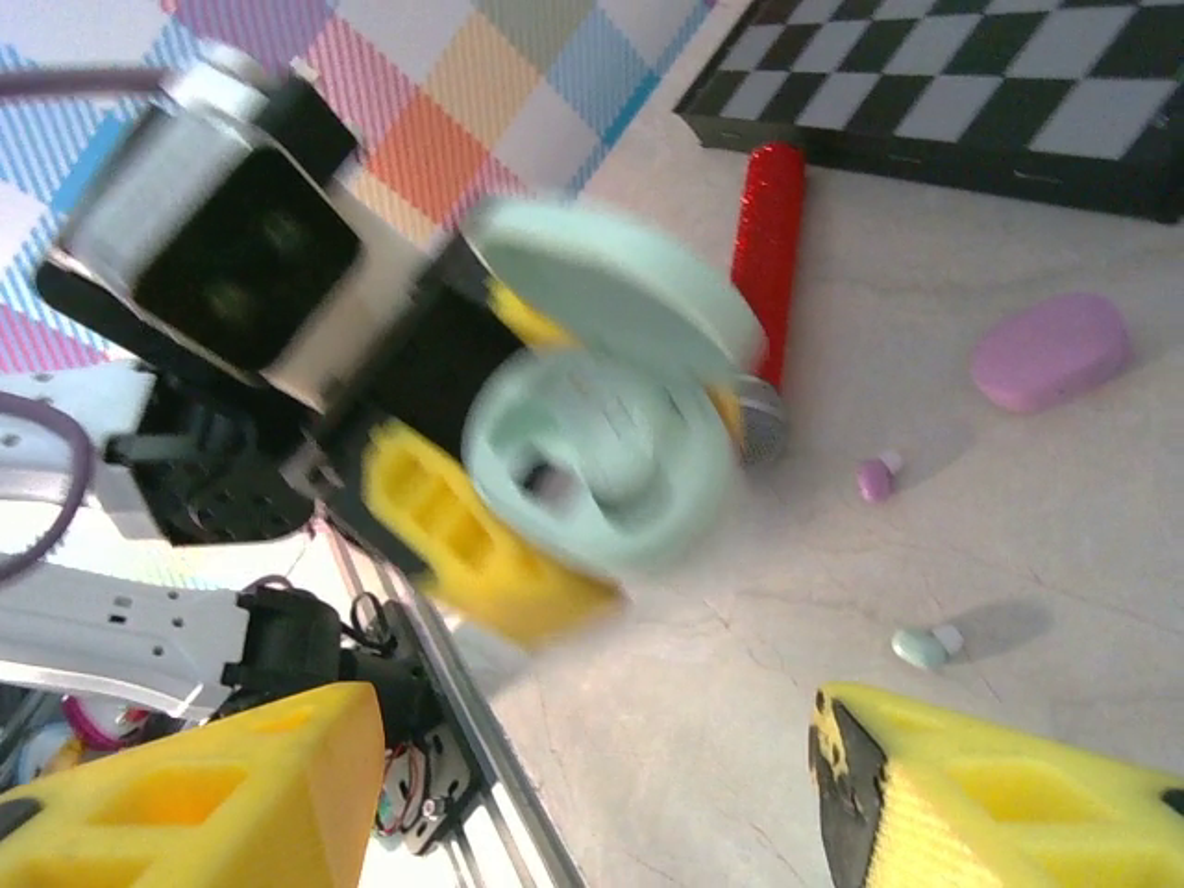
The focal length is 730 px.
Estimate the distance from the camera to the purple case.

approx. 12.0 in

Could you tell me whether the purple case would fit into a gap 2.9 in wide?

yes

